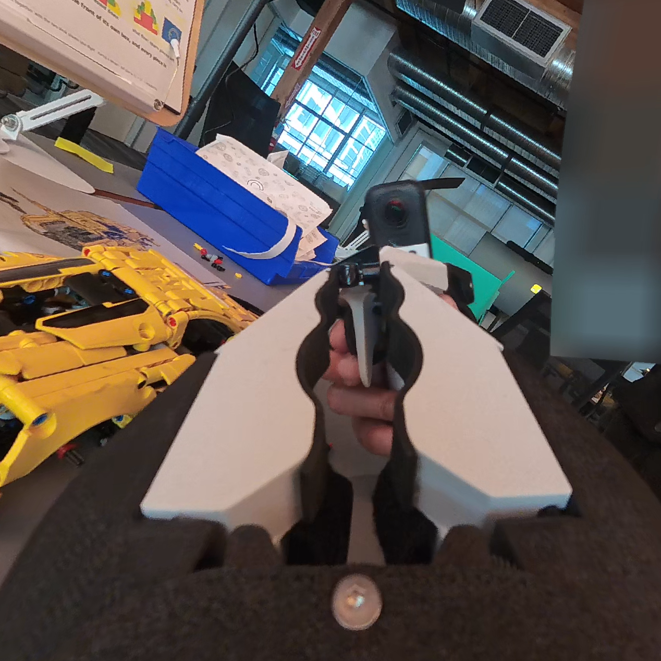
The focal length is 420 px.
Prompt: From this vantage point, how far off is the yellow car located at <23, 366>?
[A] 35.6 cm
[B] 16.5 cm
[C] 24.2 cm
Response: B

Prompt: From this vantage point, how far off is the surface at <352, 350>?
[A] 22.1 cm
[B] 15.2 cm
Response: A

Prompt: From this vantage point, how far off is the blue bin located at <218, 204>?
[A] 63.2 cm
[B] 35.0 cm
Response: A

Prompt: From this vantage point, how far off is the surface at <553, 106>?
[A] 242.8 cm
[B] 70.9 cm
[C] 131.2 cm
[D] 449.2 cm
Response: D

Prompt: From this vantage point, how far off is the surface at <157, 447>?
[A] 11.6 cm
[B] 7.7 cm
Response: B

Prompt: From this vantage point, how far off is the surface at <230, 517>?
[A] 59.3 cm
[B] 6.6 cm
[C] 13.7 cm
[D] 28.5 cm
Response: B

